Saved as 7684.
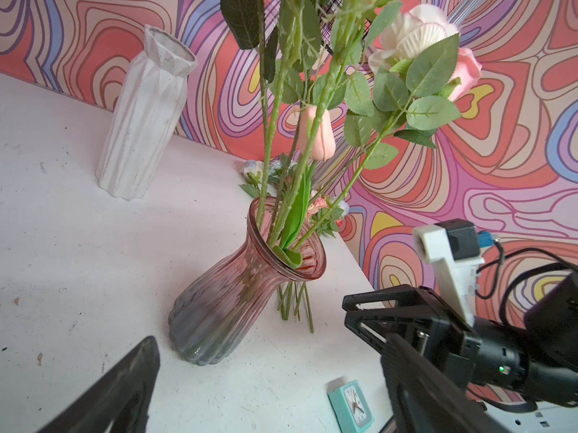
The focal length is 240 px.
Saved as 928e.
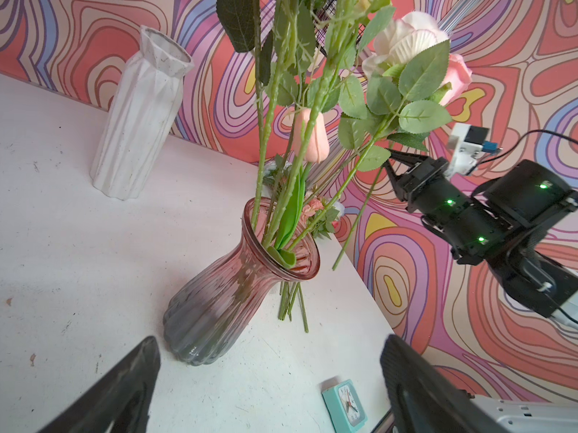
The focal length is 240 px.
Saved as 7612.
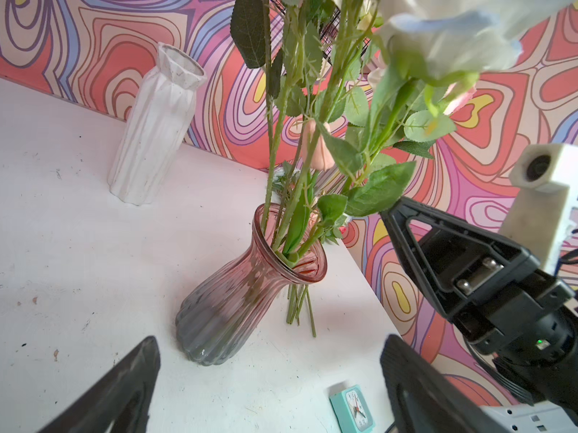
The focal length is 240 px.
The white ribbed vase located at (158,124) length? around 24.6cm
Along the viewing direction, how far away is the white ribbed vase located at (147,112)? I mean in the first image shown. around 32.9cm
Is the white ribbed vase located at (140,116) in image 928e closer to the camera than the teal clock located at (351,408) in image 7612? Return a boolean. true
